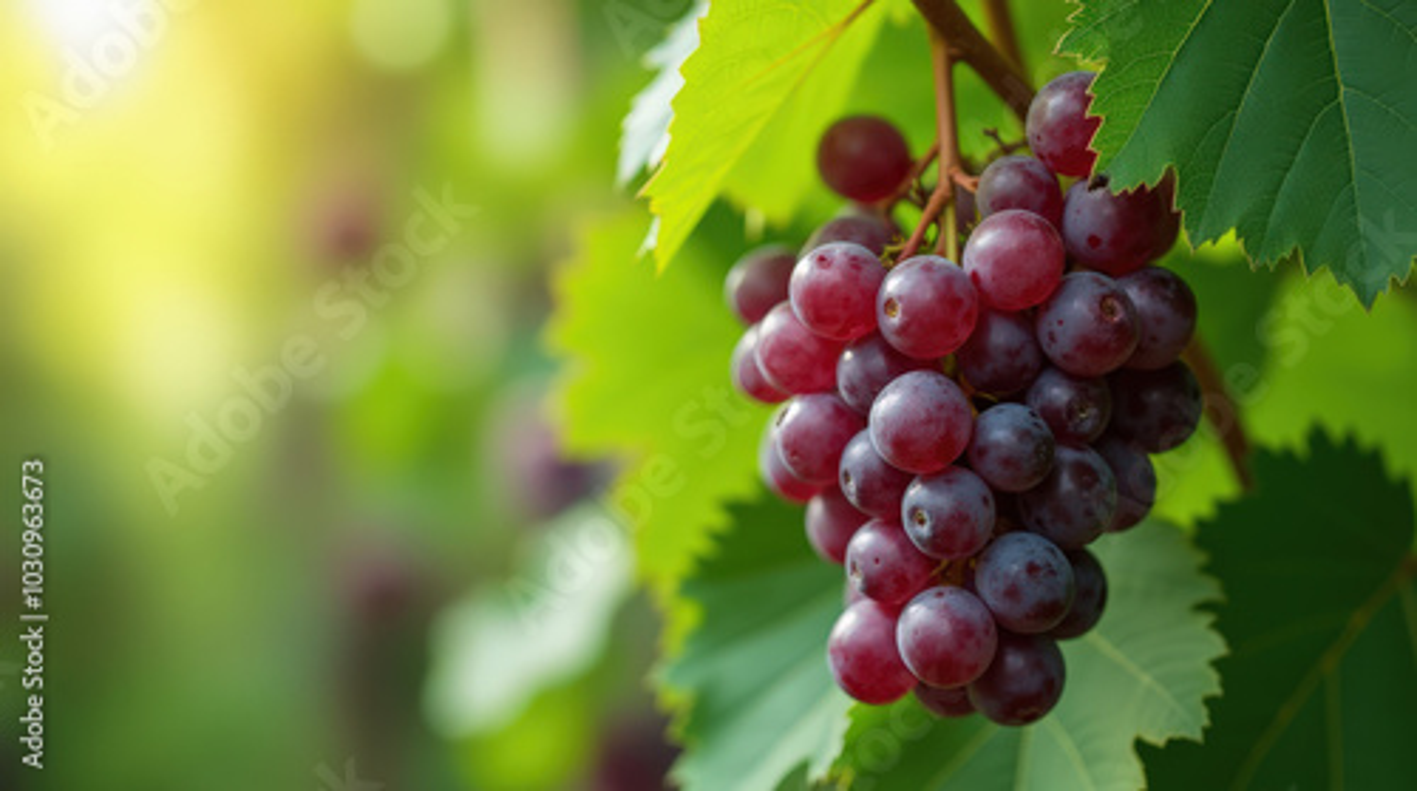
1. What's the span of the grape stem at <947, 143> along its longest direction in millimeters? Number only.
46
2. Not the length, the width: how wide is the grape stem at <947, 143> in millimeters? Number only.
3
3. Would a ruler show the single grape at <1118, 228> as wider than 10mm? (yes/no)
yes
4. How wide does the hand have to open to take the bunch of grapes at <973, 409> in millimeters? Number only.
90
